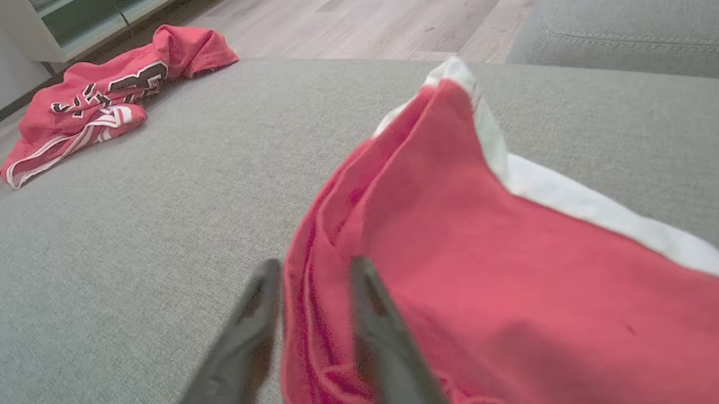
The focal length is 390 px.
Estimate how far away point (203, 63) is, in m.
0.484
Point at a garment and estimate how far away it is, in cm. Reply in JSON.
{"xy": [86, 111], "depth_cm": 43.1}
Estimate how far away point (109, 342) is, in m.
0.231
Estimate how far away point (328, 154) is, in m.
0.280
